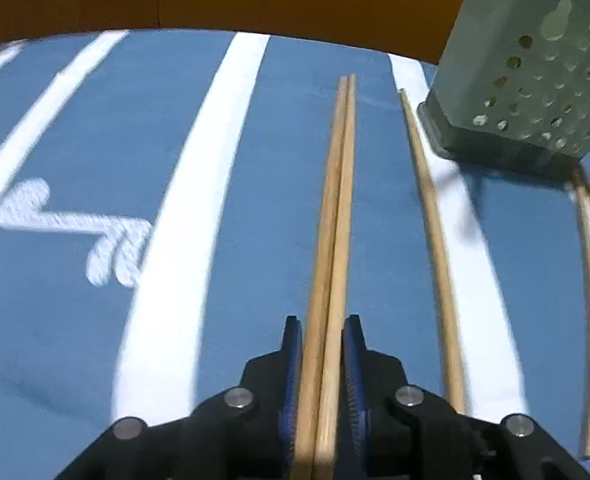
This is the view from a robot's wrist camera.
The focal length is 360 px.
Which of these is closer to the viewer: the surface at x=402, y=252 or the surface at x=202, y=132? The surface at x=402, y=252
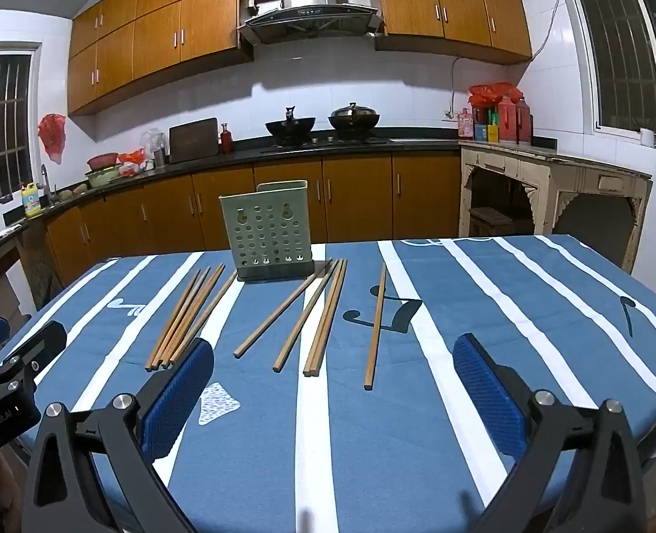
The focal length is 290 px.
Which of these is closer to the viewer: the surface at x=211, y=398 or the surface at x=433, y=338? The surface at x=211, y=398
